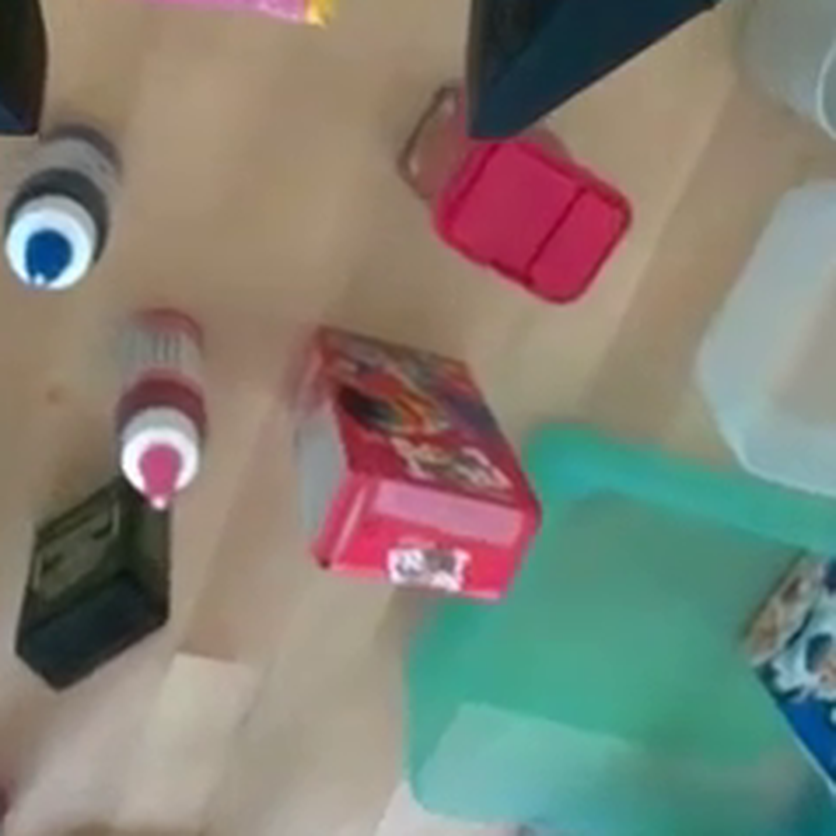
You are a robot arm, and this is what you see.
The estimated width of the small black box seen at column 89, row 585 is 7 cm.
